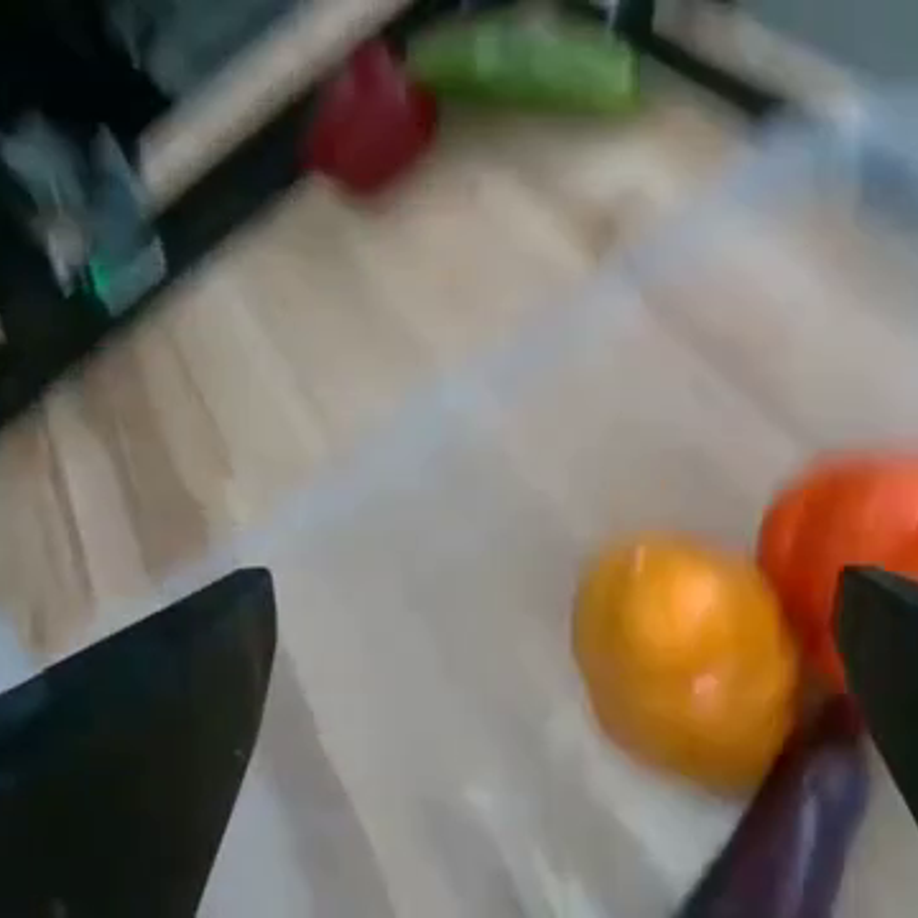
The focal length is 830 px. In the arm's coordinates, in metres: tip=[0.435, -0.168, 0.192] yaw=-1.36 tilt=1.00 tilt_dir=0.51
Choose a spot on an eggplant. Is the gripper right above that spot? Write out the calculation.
Eggplant: pixel (796, 817)
Where the gripper would land: (773, 814)
Offset right in the picture ~ 0.006 m
Offset up in the picture ~ -0.001 m
Picture right, in the arm's axes = (cos(yaw), sin(yaw)) = (cos(-1.36), sin(-1.36)) = (0.209, -0.978)
Picture up, in the arm's axes = (-sin(yaw), cos(yaw)) = (0.978, 0.209)
Move = offset right * picture right + offset up * picture up = 0.006 * (0.209, -0.978) + (-0.001) * (0.978, 0.209) = (0.000, -0.006) m
Target = tip + move = (0.435, -0.168) + (0.000, -0.006) = (0.435, -0.174) m
Distance to move = sqrt(0.000**2 + (-0.006)**2) = 0.006 m
Lined up (within 0.02 m)? 0.006 < 0.02, so yes
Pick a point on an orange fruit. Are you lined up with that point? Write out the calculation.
Orange fruit: pixel (687, 661)
Where the gripper would land: (773, 814)
Offset right in the picture ~ -0.010 m
Offset up in the picture ~ 0.031 m
Picture right, in the arm's axes = (cos(yaw), sin(yaw)) = (cos(-1.36), sin(-1.36)) = (0.209, -0.978)
Picture up, in the arm's axes = (-sin(yaw), cos(yaw)) = (0.978, 0.209)
Move = offset right * picture right + offset up * picture up = -0.010 * (0.209, -0.978) + 0.031 * (0.978, 0.209) = (0.028, 0.016) m
Target = tip + move = (0.435, -0.168) + (0.028, 0.016) = (0.463, -0.152) m
Distance to move = sqrt(0.028**2 + 0.016**2) = 0.032 m
Lined up (within 0.02 m)? 0.032 >= 0.02, so no
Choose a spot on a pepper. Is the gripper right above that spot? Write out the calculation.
Pepper: pixel (911, 546)
Where the gripper would land: (773, 814)
Offset right in the picture ~ 0.050 m
Offset up in the picture ~ 0.052 m
Picture right, in the arm's axes = (cos(yaw), sin(yaw)) = (cos(-1.36), sin(-1.36)) = (0.209, -0.978)
Picture up, in the arm's axes = (-sin(yaw), cos(yaw)) = (0.978, 0.209)
Move = offset right * picture right + offset up * picture up = 0.050 * (0.209, -0.978) + 0.052 * (0.978, 0.209) = (0.061, -0.038) m
Target = tip + move = (0.435, -0.168) + (0.061, -0.038) = (0.496, -0.206) m
Distance to move = sqrt(0.061**2 + (-0.038)**2) = 0.072 m
Lined up (within 0.02 m)? 0.072 >= 0.02, so no
